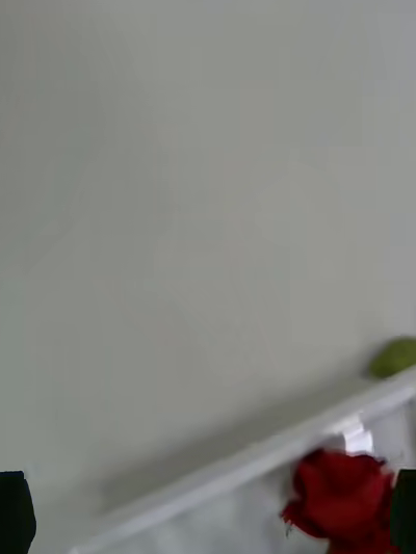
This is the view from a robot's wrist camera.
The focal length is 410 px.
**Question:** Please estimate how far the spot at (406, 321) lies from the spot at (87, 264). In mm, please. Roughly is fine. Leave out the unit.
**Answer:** 297

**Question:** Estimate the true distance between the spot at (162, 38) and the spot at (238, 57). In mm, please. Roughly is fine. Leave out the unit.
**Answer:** 70

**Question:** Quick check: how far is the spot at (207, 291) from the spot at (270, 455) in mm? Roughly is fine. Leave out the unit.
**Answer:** 143

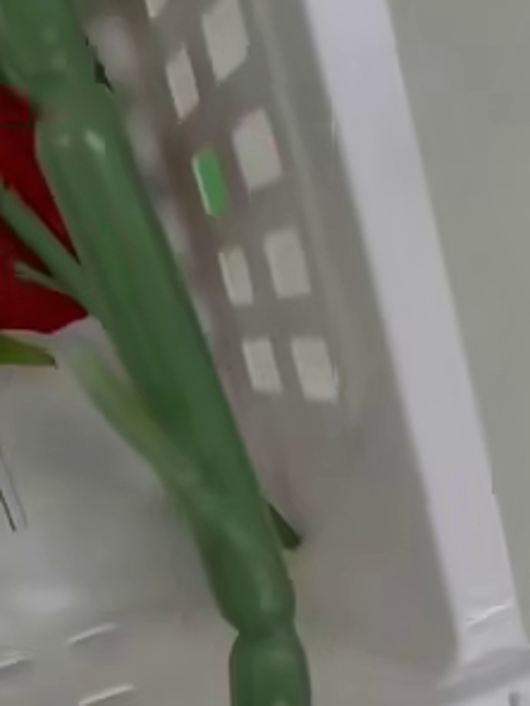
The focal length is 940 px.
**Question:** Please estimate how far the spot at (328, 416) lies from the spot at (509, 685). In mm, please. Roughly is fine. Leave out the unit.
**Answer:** 73

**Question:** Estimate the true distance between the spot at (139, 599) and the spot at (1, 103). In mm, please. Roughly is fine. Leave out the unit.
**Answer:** 137

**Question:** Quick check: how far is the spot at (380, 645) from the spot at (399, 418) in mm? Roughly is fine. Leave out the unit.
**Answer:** 56

